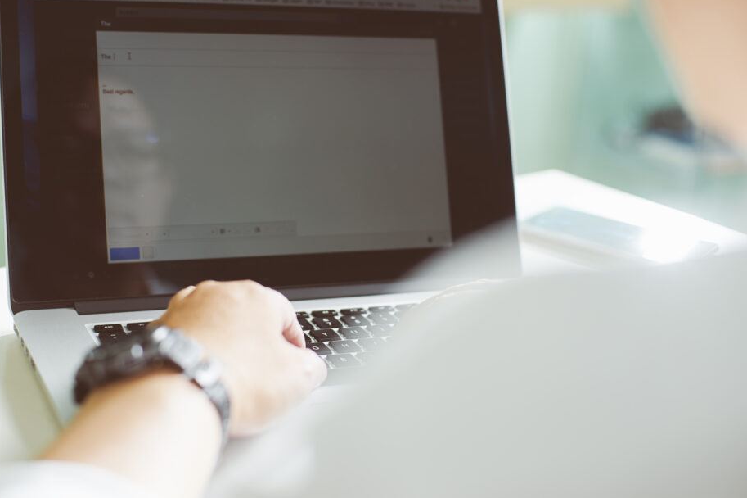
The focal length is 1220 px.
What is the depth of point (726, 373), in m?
0.47
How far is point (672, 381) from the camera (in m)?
0.47
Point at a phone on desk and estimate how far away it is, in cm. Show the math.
Location: (614, 237)
Endpoints: (523, 222), (713, 252)
Span in the image = sqrt((713 - 523)^2 + (252 - 222)^2) = 192 px
Real span ≈ 15.8 cm
Depth = focal length * real span / span in the image = 1220 * 15.8 / 192 = 100.4 cm
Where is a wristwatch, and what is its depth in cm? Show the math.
Location: (154, 359)
Endpoints: (87, 357), (219, 373)
Span in the image = sqrt((219 - 87)^2 + (373 - 357)^2) = 133 px
Real span ≈ 6.5 cm
Depth = focal length * real span / span in the image = 1220 * 6.5 / 133 = 59.6 cm
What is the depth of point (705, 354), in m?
0.47
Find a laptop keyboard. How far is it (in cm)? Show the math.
Location: (321, 334)
Endpoints: (92, 329), (391, 337)
Span in the image = sqrt((391 - 92)^2 + (337 - 329)^2) = 299 px
Real span ≈ 18.9 cm
Depth = focal length * real span / span in the image = 1220 * 18.9 / 299 = 77.1 cm
